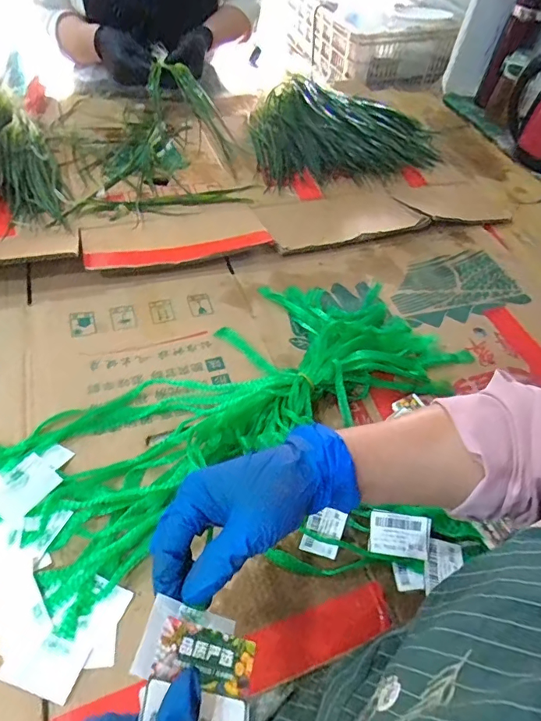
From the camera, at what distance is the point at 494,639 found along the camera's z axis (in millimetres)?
213

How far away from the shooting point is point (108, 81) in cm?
95.8

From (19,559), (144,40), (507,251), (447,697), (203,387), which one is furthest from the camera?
(144,40)

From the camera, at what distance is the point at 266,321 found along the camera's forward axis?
647 millimetres

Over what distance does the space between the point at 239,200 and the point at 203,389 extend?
41.9 cm

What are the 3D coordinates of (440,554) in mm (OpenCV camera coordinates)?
(170, 194, 452)

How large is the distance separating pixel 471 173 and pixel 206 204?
23.46 inches

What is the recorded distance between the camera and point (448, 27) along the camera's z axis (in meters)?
1.110

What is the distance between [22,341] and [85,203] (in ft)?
0.998

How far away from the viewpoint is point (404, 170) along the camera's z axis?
91.0 centimetres

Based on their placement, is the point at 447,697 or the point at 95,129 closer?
the point at 447,697

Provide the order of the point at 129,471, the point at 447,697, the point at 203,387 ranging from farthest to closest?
the point at 203,387, the point at 129,471, the point at 447,697

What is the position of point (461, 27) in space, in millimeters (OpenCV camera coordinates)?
(453, -788, 1077)

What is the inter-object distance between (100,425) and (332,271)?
16.96 inches

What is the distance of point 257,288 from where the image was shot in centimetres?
68.4

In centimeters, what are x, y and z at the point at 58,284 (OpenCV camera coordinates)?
(-30.1, -10.8, 64.2)

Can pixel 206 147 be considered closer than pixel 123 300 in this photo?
No

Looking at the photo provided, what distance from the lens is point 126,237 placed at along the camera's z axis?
73.4cm

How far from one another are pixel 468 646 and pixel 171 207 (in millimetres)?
750

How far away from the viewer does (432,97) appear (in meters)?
1.155

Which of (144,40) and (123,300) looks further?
(144,40)

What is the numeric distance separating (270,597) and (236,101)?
1000 millimetres

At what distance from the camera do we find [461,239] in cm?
81.5
